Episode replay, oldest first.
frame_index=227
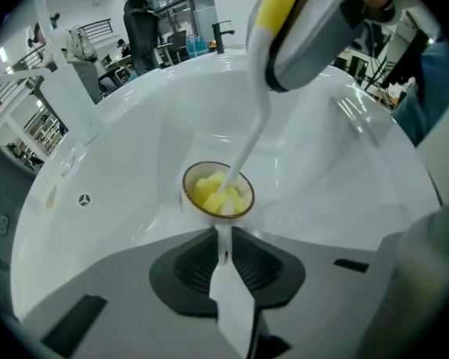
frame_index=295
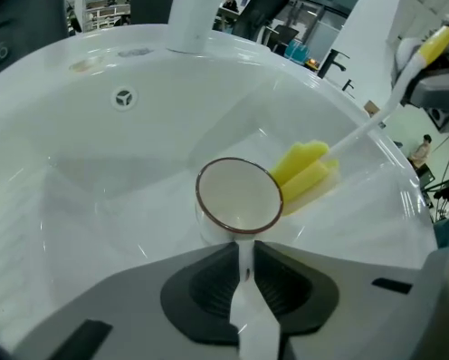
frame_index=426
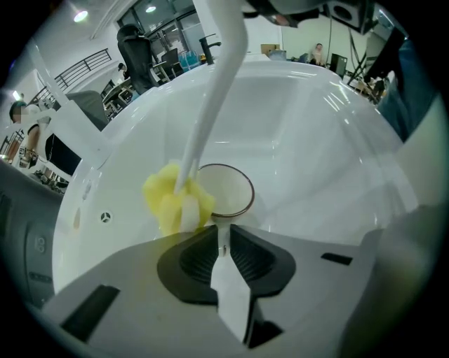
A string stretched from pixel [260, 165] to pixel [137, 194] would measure 254mm.
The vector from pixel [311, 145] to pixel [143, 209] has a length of 318mm.
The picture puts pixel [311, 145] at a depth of 136mm.
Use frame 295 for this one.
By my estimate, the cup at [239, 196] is 125mm from the camera.
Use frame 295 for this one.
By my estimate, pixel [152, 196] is 184mm from the camera.
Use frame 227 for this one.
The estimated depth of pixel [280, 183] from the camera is 211mm.
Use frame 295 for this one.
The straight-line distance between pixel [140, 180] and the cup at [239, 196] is 141mm.
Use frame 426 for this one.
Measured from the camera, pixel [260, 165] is 222mm away.
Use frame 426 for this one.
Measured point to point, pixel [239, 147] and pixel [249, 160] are 45mm apart.
